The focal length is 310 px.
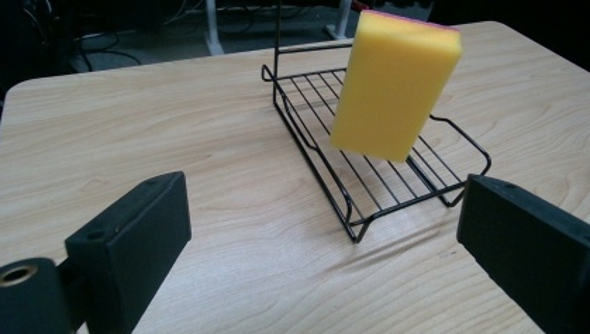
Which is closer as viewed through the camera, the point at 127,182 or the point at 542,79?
the point at 127,182

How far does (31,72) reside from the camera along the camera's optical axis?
1131 mm

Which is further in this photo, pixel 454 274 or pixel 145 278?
pixel 454 274

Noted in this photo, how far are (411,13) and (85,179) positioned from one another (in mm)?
2207

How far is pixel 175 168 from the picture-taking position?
0.939ft

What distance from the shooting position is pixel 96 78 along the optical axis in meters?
0.358

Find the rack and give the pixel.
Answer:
(327, 174)

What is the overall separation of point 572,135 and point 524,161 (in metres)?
0.107

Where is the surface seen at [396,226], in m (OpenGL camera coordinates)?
(0.090, -0.053, -0.271)

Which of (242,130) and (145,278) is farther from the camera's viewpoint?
(242,130)

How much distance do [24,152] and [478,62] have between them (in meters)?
0.599

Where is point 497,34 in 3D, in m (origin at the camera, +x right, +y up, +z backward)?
(0.376, 0.245, -0.563)

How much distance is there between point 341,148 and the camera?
0.269 meters

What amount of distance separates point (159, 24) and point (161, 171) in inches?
52.10

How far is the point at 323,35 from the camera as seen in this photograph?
181.9 centimetres

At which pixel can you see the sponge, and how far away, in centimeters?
[393, 83], 21.6 centimeters

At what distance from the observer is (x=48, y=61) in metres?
1.241

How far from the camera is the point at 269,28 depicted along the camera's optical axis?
1.783 m

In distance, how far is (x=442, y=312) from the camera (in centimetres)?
22.7
